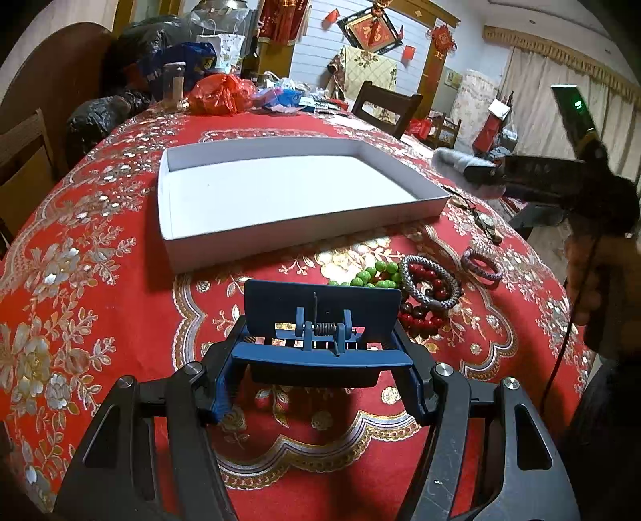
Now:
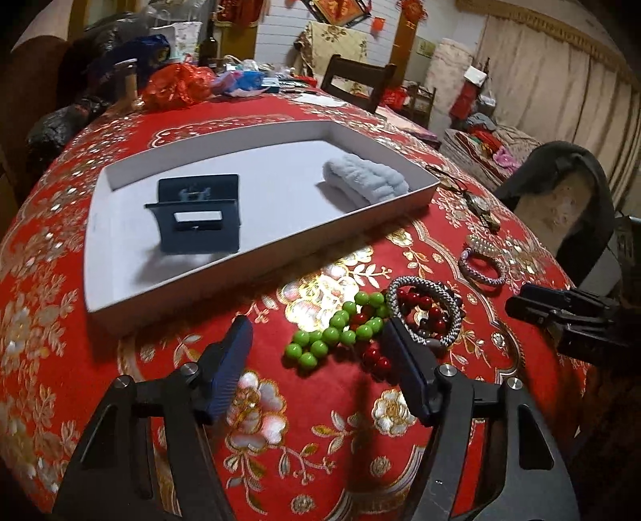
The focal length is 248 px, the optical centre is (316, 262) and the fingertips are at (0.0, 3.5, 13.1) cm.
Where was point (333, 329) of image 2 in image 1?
[358, 279]
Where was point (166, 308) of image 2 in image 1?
[221, 257]
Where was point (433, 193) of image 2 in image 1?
[444, 206]
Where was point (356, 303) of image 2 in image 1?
[376, 268]
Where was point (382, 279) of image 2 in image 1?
[397, 259]
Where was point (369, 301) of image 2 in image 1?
[386, 268]
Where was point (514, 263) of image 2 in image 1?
[512, 269]
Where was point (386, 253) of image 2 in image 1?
[401, 243]
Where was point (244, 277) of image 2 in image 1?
[287, 243]
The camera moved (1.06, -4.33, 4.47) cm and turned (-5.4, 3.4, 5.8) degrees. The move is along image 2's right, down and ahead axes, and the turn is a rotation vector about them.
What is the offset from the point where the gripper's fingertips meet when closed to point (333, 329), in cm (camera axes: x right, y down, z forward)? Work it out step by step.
In image 1: (358, 279)
Lens distortion: small
Corrected for the turn = (358, 279) rotated by (5.4, -3.4, -5.8) degrees = (343, 252)
Disparity in y = 252 − 329 = -77 px
Pixels from centre = 252 − 262 = -10 px
Depth = (focal length × move down − pixels from centre × move ahead) ÷ disparity = (248 × (-4.33) − (-10) × 4.47) ÷ (-77) = (-1073.84 − (-44.7)) ÷ (-77) = -1029.14 ÷ (-77) = 13.4 cm
Right of the camera = (x − centre x) × depth ÷ focal length = (333 − 316) × 13.4 ÷ 248 = 0.9 cm
Down from the camera = (y − centre y) × depth ÷ focal length = (329 − 262) × 13.4 ÷ 248 = 3.6 cm
From the fingertips = (right, down, depth) − fingertips = (0.9, 3.6, 13.4) − (0.0, 3.5, 13.1) = (0.9, 0.1, 0.3) cm
Between the fingers? yes
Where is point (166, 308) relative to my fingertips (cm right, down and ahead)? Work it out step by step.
In image 1: (221, 257)
Lens distortion: too large to triangulate
Depth by eye ≈ 12.6 cm
Right of the camera ≈ -8.9 cm
Down from the camera ≈ 2.8 cm
From the fingertips = (right, down, depth) − fingertips = (-8.9, 2.8, 12.6) − (0.0, 3.5, 13.1) = (-8.9, -0.7, -0.5) cm
Between the fingers? no
